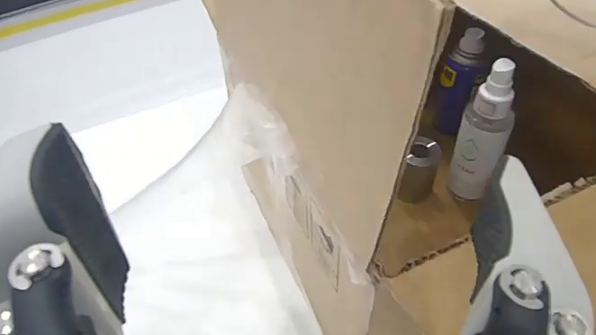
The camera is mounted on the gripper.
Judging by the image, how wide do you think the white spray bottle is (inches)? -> I'd say 1.5 in.
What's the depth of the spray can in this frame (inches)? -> The spray can sits about 15.9 in away.
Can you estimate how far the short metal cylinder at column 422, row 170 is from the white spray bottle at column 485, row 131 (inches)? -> Somewhere around 2.4 in.
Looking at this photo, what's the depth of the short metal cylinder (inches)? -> The camera is 14.6 in from the short metal cylinder.
